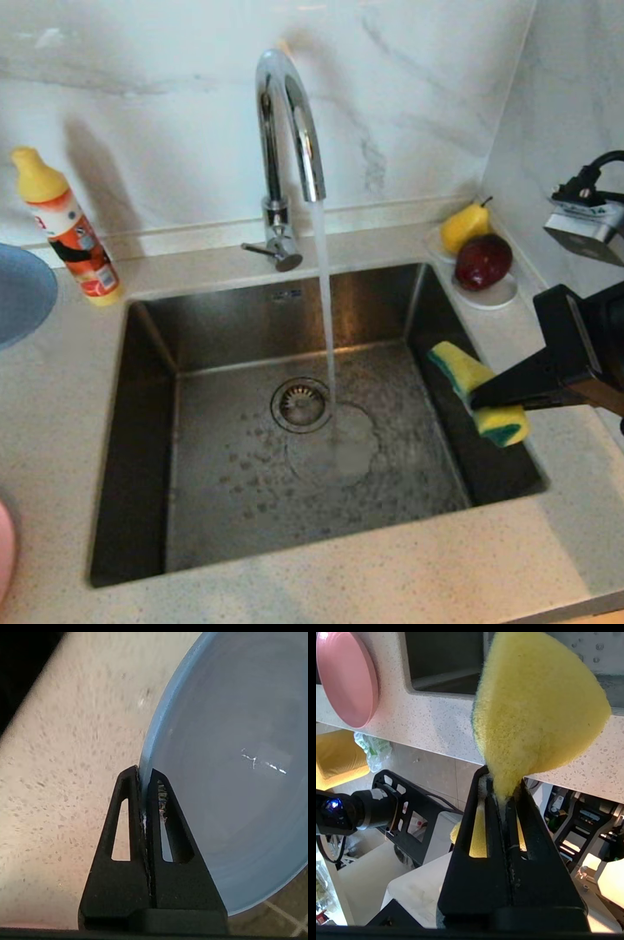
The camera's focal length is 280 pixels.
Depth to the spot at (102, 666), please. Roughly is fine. Roughly 231 millimeters
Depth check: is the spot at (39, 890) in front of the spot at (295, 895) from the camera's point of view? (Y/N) Y
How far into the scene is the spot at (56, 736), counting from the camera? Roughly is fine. Roughly 227 millimeters
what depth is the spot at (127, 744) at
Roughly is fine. Roughly 254 millimeters
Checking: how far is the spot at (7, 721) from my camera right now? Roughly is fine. Roughly 210 millimeters
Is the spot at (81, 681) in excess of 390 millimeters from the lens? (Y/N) N
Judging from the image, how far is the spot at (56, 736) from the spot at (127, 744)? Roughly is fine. Roughly 64 millimeters
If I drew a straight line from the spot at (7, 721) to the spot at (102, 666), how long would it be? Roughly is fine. Roughly 91 millimeters
